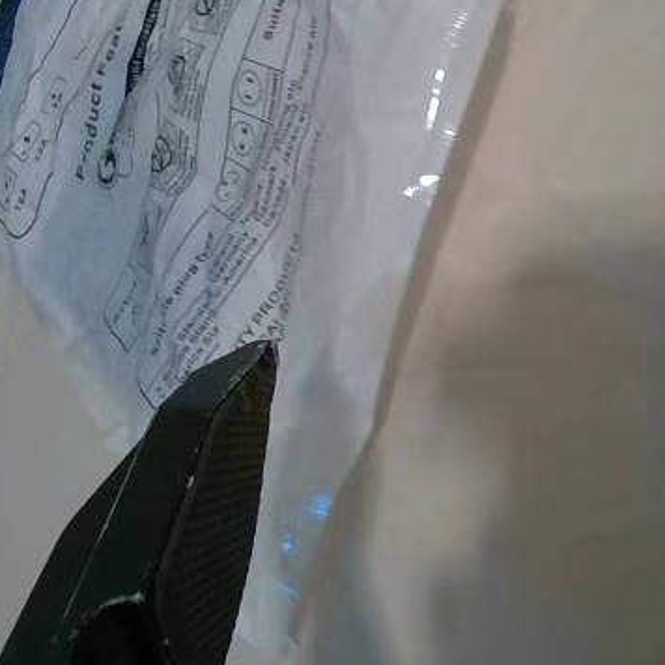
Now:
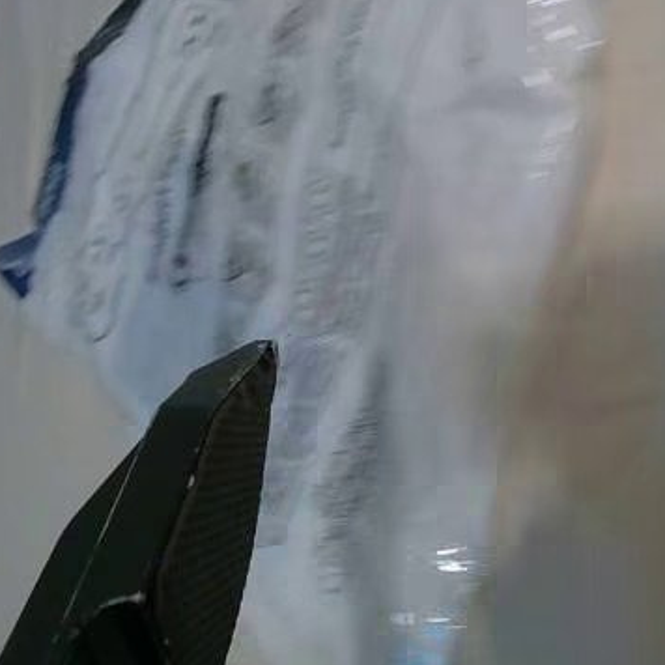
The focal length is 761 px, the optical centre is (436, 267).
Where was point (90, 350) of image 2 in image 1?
[11, 248]
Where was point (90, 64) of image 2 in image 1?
out of view
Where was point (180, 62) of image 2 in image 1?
out of view
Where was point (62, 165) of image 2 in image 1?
out of view
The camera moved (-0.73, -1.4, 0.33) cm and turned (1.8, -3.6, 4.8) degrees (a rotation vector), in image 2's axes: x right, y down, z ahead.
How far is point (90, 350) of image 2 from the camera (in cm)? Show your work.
Same point in image 1: (11, 248)
Lens distortion: small
With the camera's turn undone = (11, 248) rotated by (-1.8, 3.6, -4.8) degrees = (72, 305)
Shift in y = 305 - 350 = -45 px
Pixels from centre = 305 - 267 = 38 px
Depth = (focal length × move down - pixels from centre × move ahead) / shift = (761 × (-1.4) - 38 × 0.33) / (-45) = (-1065.4 - 12.54) / (-45) = -1077.94 / (-45) = 24.0 cm
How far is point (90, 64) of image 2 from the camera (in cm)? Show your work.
Same point in image 1: out of view, so can't triangulate
Depth by eye ≈ 29.7 cm
